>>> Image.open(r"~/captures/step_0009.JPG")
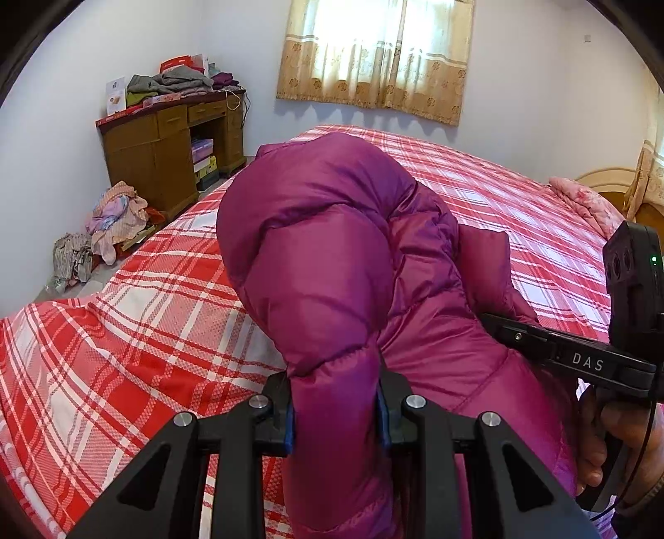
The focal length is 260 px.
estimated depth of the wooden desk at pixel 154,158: 40.2 inches.
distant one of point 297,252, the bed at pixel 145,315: The bed at pixel 145,315.
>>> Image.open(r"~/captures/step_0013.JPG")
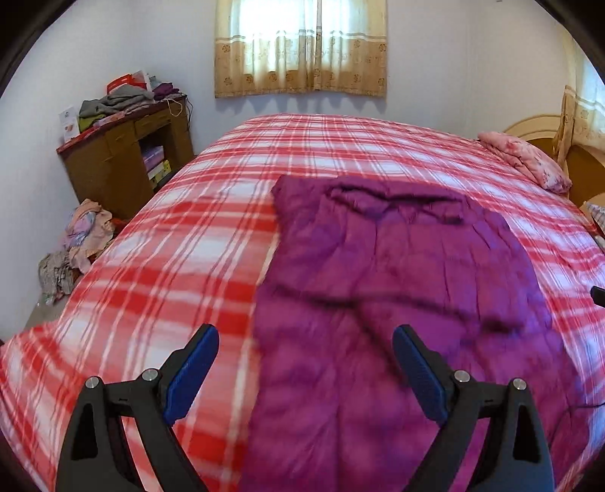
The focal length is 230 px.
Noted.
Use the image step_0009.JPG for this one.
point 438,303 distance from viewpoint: 5.4 inches.
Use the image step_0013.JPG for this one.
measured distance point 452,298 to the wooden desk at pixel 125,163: 67.3 inches.
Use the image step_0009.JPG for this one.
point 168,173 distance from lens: 45.9 inches.
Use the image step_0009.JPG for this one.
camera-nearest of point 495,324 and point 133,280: Point 495,324.
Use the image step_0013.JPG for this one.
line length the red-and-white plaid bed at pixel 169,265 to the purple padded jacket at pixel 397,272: 11.0 inches.
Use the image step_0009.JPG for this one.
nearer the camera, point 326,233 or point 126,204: Point 326,233.
